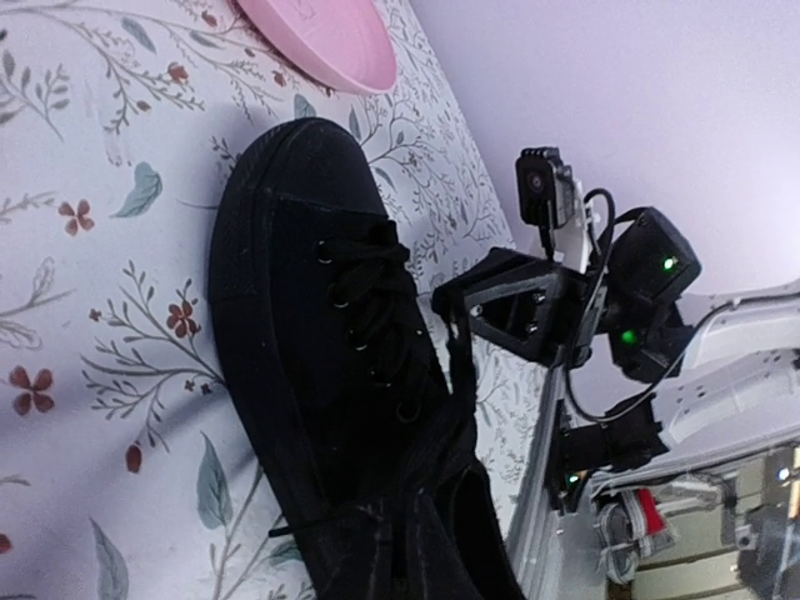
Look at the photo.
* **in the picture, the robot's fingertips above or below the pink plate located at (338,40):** below
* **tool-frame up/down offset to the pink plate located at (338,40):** 14.1cm up
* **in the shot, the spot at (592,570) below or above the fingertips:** below
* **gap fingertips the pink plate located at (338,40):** 32.4cm
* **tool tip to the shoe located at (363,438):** 4.7cm
